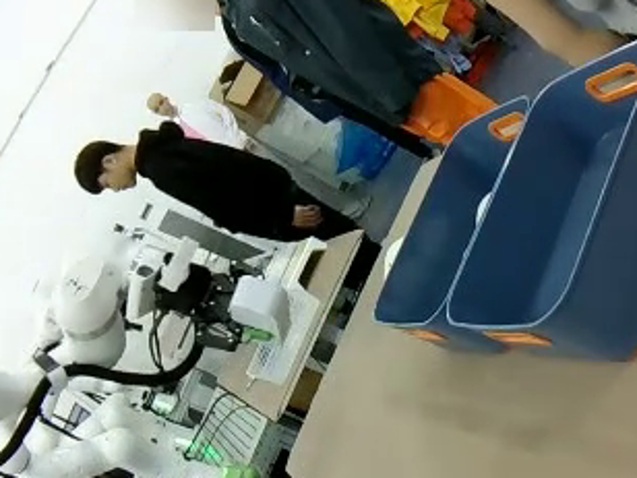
What's the depth of point (263, 112) in this frame? A rough figure will do.
18 ft
Tell me the distance from the viewpoint to point (431, 21). A rough figure will do.
13 ft
I want the one farther from the camera, point (516, 342) or point (67, 139).
point (67, 139)
Tell me how far into the scene point (307, 50) sits, measured from the camera. A rough figure will do.
8 ft
Quick one: point (389, 412) or point (404, 106), which is farther out from the camera?
point (404, 106)
Roughly how far is point (389, 412) from point (67, 139) in the actual scene? A rough figure will do.
14 ft
how far point (307, 50) from point (404, 106)
A rough figure will do.
1 ft
